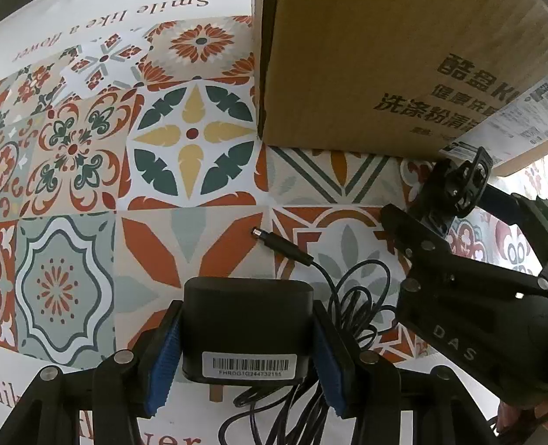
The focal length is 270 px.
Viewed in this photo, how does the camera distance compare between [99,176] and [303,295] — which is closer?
[303,295]

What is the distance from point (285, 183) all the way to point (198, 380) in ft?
0.376

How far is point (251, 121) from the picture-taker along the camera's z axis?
16.5 centimetres

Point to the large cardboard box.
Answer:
(380,51)

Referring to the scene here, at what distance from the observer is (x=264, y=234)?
5.68 inches

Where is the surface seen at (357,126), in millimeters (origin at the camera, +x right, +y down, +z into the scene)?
(45, -51, 132)

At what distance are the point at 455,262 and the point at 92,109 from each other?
0.246 metres

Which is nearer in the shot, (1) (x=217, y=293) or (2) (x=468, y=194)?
(1) (x=217, y=293)

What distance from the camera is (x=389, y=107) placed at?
11.3 cm

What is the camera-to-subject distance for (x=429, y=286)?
9.4cm

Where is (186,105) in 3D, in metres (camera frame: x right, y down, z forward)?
(-0.057, -0.081, 0.164)

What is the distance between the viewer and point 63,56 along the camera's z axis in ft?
0.564

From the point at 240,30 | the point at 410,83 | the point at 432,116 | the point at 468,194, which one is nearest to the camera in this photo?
the point at 410,83

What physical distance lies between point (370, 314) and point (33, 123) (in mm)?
296

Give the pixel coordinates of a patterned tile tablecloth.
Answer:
(53, 160)

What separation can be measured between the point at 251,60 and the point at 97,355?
23.0cm

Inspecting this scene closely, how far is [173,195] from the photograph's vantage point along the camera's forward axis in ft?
0.485

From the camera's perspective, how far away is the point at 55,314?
4.75 inches

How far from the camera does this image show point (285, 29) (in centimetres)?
7.4

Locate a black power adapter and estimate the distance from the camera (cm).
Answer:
(247, 328), 9.5 cm
